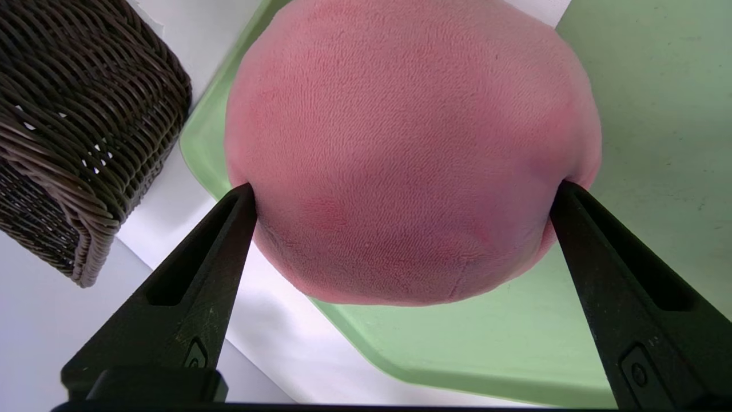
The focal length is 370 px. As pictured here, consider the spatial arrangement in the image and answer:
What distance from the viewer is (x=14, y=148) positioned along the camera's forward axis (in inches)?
5.57

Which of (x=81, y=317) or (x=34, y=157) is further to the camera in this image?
(x=81, y=317)

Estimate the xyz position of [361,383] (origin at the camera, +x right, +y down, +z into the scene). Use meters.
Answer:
(-0.009, 0.201, 0.426)

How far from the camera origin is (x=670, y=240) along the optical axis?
135 mm

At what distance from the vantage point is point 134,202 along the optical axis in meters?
0.23

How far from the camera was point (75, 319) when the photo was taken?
0.53 metres

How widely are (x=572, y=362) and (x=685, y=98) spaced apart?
6.14 inches

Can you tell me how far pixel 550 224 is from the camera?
0.374ft

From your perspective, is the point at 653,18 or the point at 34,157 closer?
the point at 653,18

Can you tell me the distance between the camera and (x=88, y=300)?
54.3cm

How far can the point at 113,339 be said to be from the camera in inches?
2.53

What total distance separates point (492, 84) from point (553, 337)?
0.552ft

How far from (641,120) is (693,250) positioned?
0.06 m

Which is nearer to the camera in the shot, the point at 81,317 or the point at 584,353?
the point at 584,353

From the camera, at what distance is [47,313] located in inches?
20.06

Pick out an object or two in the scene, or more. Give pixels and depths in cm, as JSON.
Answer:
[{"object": "tray", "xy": [657, 114], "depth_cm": 11.3}]

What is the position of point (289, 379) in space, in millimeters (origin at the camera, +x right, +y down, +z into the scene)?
(-129, 279, 602)

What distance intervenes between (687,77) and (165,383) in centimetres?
14.5
